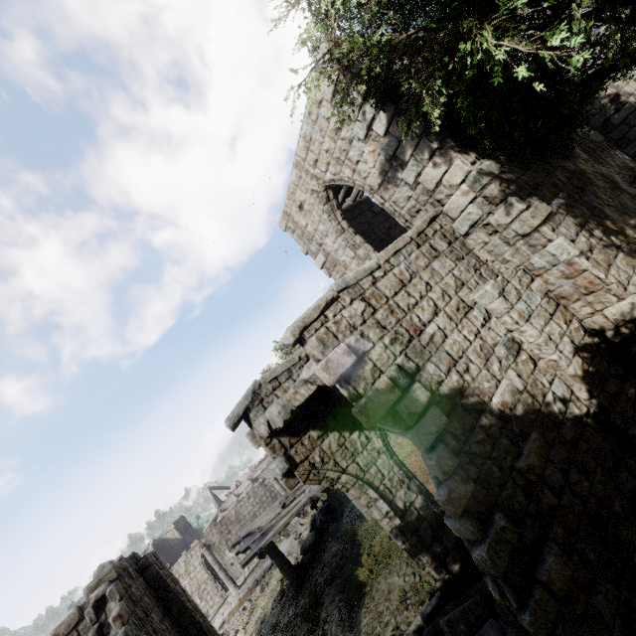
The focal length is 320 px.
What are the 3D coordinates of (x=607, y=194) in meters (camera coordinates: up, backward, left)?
(2.96, -7.60, -6.92)

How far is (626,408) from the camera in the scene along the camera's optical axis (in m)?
5.93

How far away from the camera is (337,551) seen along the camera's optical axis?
45.0 feet

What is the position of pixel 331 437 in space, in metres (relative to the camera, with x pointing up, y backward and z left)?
(-2.91, -7.72, -0.33)

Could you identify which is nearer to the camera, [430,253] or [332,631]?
[430,253]

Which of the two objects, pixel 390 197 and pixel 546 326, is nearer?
pixel 546 326

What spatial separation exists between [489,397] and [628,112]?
1376cm

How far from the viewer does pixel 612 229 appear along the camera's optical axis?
6883 mm

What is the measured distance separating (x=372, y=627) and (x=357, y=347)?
873 cm

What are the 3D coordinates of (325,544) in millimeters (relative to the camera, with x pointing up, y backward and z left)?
(-10592, -14898, -349)

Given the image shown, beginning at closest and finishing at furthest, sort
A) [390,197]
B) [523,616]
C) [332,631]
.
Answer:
[523,616] → [390,197] → [332,631]

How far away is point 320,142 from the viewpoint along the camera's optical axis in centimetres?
881

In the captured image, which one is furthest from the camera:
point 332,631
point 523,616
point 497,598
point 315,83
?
point 332,631

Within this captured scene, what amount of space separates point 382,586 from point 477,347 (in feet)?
27.7

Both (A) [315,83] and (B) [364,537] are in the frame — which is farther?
(B) [364,537]

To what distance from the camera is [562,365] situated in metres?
6.04

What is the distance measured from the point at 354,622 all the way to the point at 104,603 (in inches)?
269

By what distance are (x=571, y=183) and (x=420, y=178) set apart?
139 inches

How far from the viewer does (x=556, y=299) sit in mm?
6699

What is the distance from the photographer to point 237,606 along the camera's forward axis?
20969 mm

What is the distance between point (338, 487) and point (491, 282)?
18.4 feet

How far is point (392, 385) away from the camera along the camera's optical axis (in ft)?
16.4

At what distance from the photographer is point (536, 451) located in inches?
207
